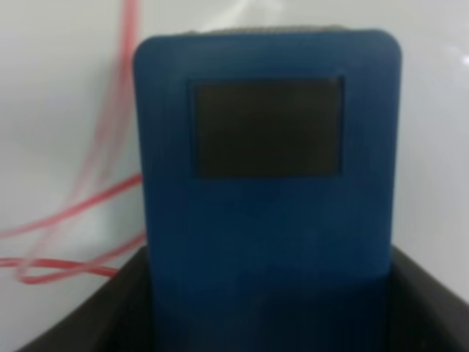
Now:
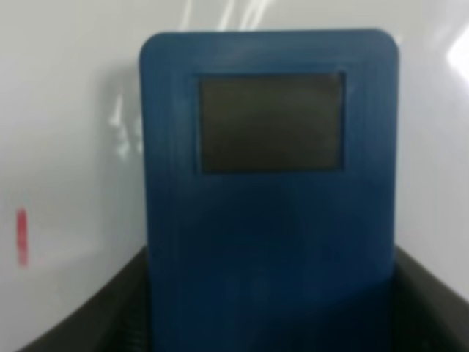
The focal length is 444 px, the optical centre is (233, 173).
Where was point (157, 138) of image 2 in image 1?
moved
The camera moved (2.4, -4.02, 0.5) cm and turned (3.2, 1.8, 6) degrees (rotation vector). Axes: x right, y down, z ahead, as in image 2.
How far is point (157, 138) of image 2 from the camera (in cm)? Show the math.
In image 1: it moved, so can't triangulate
Depth ≈ 8.9 cm
